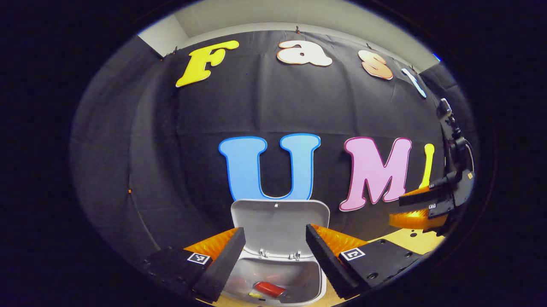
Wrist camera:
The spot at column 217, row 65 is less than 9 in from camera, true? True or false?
False
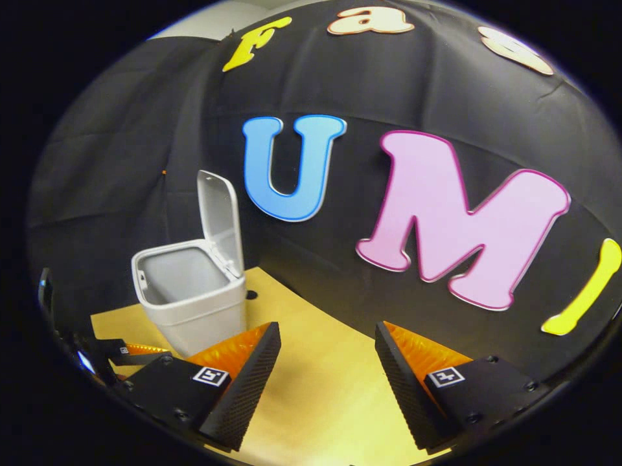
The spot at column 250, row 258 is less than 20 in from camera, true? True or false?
False
